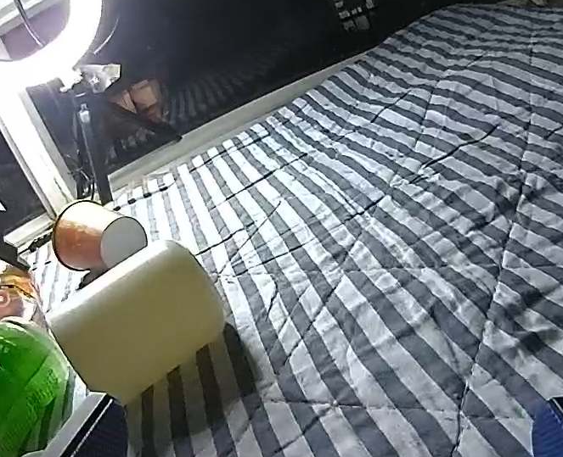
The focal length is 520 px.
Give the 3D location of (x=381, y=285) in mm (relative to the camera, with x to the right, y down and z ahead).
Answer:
(60, 34, 311)

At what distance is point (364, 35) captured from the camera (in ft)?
2.828

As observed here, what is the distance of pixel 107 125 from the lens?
2.618 ft

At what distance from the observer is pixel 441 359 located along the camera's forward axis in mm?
240

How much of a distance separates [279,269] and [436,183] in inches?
5.27

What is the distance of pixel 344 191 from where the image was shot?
43.7 cm

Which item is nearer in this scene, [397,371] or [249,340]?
[397,371]

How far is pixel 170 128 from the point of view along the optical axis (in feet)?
2.746

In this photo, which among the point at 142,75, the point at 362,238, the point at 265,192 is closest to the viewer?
the point at 362,238

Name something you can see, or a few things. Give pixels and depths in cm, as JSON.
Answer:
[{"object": "bedspread", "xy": [538, 258], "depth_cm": 27.0}, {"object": "green bottle", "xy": [2, 402], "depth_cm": 29.9}, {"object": "cream cylinder cup", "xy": [138, 326], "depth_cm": 29.5}]

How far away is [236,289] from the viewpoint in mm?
376

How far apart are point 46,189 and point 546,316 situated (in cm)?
75.1

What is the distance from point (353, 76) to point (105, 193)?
36.8 centimetres

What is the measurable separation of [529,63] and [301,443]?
0.423 m

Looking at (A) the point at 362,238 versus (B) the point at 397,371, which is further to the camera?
(A) the point at 362,238

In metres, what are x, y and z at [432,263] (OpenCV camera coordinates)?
(0.091, 0.021, 0.308)

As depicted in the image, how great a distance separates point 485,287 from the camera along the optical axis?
0.268 m

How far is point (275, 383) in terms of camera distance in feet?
0.905
